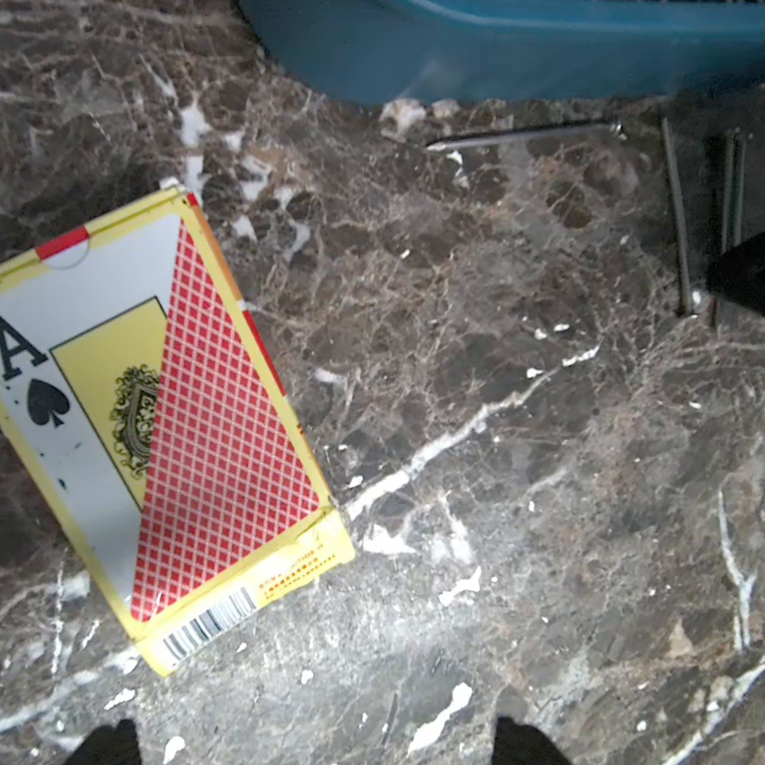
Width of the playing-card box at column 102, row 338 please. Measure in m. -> Approx. 0.065 meters
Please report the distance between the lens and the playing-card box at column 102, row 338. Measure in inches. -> Approx. 5.3 inches
